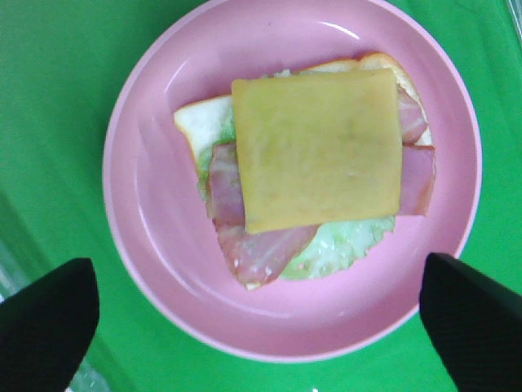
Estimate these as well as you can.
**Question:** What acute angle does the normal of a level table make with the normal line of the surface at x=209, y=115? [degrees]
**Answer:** 10

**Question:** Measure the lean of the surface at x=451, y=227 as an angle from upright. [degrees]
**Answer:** 15

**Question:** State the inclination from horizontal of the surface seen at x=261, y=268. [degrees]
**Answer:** 7

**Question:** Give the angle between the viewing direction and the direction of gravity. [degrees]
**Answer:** 17

